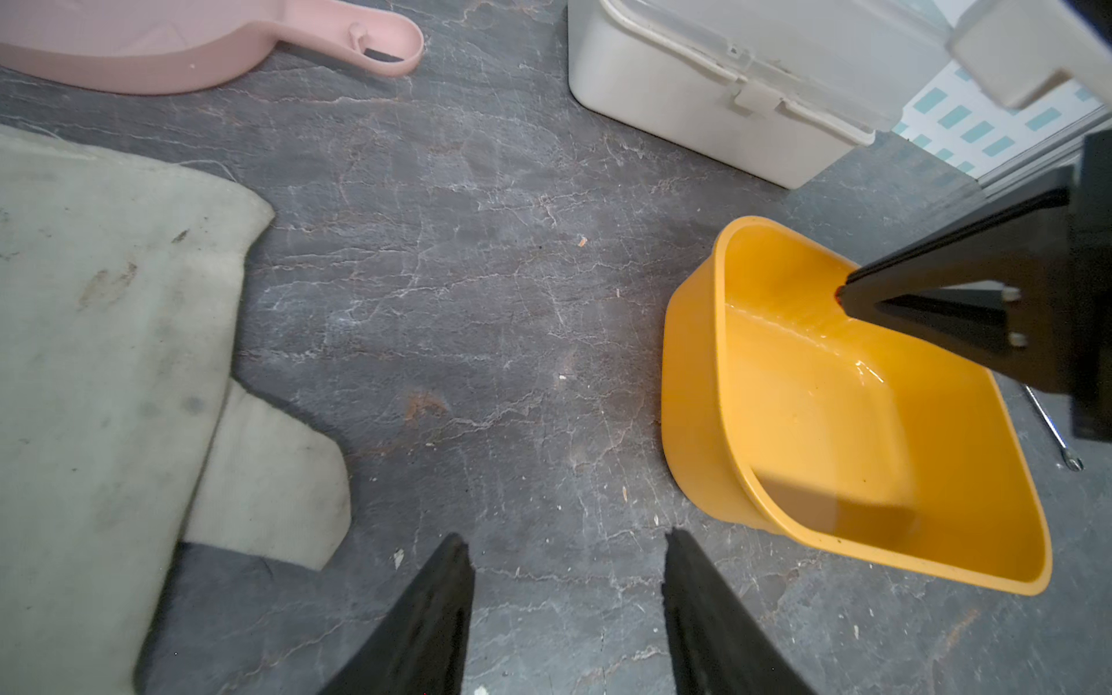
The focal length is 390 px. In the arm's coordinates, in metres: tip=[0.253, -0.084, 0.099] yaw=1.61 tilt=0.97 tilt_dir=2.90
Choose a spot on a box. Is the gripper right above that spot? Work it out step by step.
Box: pixel (691, 385)
Where the gripper would land: (483, 549)
Error right in the picture ~ 0.090 m
Error up in the picture ~ 0.068 m
Picture right, in the arm's axes = (cos(yaw), sin(yaw)) = (cos(1.61), sin(1.61)) = (-0.039, 0.999)
Picture up, in the arm's axes = (-sin(yaw), cos(yaw)) = (-0.999, -0.039)
Move = error right * picture right + error up * picture up = 0.090 * (-0.039, 0.999) + 0.068 * (-0.999, -0.039) = (-0.071, 0.087) m
Target = tip + move = (0.253, -0.084) + (-0.071, 0.087) = (0.182, 0.003) m
Distance to move = sqrt((-0.071)**2 + 0.087**2) = 0.112 m
Lined up (within 0.02 m)? 0.112 >= 0.02, so no
